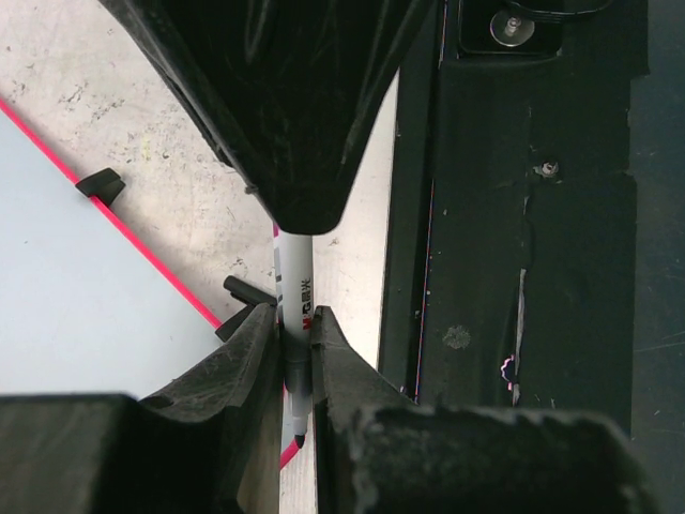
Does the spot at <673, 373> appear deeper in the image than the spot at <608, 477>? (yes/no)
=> Yes.
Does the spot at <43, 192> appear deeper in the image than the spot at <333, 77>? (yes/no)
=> Yes.
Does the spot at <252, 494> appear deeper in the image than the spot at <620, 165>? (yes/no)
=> No.
